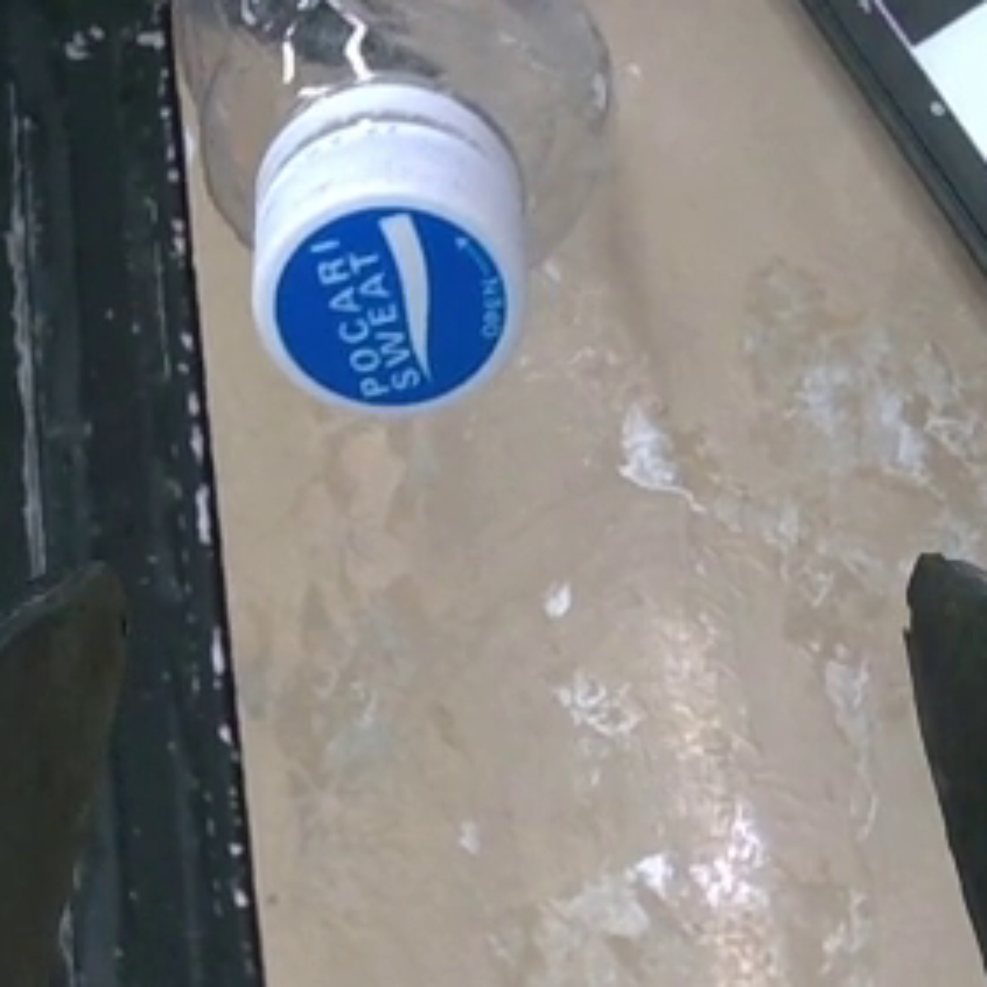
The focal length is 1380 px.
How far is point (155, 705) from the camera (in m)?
0.42
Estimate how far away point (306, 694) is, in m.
0.41
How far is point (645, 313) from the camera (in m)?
0.39
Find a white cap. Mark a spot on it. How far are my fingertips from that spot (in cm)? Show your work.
Where the fingertips would meet: at (508, 593), depth: about 14.9 cm
White cap: at (390, 204), depth: about 13.7 cm
Forward = object depth - fingertip depth = 13.7 - 14.9 = -1.2 cm
Right of the fingertips: about -1.2 cm
Down from the fingertips: about -4.0 cm
Straight-line distance = sqrt(forward^2 + right^2 + down^2) = sqrt((-1.2)^2 + (-1.2)^2 + (-4.0)^2) = 4.3 cm
